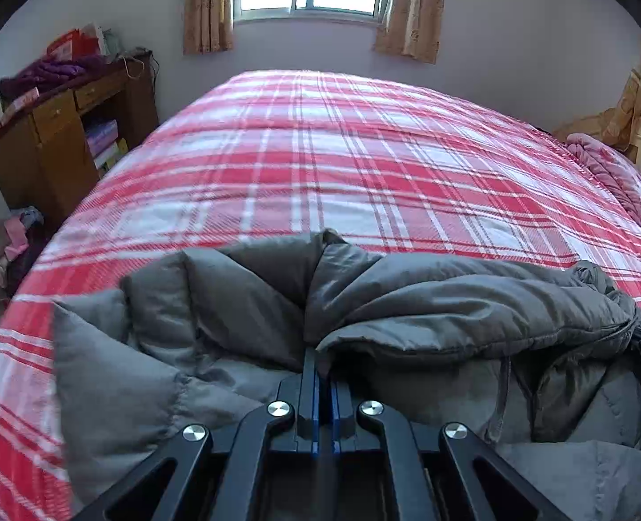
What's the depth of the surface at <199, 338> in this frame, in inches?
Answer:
5.0 inches.
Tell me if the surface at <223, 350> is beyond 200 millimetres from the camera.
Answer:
Nope.
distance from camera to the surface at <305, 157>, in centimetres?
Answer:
29.9 centimetres.
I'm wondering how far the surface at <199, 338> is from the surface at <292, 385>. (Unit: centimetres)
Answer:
6.1 centimetres.
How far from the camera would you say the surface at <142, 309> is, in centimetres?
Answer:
12.0 centimetres.
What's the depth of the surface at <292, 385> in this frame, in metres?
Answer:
0.093 metres.
